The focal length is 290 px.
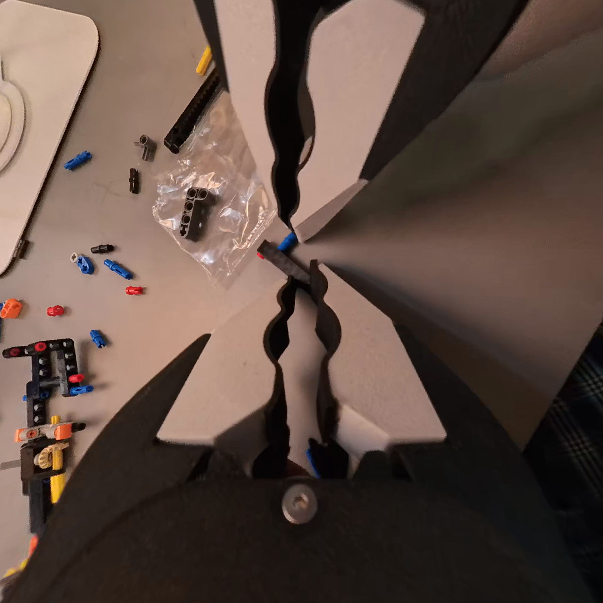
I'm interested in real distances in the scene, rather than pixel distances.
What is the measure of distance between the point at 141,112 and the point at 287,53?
174 mm

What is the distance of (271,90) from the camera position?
0.093 meters

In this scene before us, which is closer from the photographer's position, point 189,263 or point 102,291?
point 189,263

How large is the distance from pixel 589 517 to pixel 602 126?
0.530 ft

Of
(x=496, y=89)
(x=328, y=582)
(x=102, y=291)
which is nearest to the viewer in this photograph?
(x=328, y=582)

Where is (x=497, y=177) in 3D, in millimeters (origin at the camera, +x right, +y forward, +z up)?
(87, 128, 55)

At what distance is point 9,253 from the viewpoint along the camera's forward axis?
9.25 inches

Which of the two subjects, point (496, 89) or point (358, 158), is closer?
point (358, 158)

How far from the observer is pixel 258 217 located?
0.541 ft

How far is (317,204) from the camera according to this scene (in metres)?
0.113

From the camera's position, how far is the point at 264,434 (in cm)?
7.1

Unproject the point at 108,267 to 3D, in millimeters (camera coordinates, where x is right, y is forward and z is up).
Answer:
(-131, 195, 24)

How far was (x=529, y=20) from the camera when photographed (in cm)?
11.2

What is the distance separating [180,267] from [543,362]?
0.632 ft

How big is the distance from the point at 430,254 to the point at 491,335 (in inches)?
1.74

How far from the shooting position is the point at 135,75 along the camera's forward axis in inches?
8.24

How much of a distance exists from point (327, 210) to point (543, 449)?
15.2 centimetres

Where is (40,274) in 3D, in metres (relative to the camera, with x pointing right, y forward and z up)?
(-0.205, 0.226, 0.021)

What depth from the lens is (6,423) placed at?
0.224 meters

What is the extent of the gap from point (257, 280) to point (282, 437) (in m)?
0.085

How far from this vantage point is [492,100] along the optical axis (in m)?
0.132

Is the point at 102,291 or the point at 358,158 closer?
the point at 358,158

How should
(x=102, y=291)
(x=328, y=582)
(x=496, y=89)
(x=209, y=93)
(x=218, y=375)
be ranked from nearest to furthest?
(x=328, y=582), (x=218, y=375), (x=496, y=89), (x=209, y=93), (x=102, y=291)
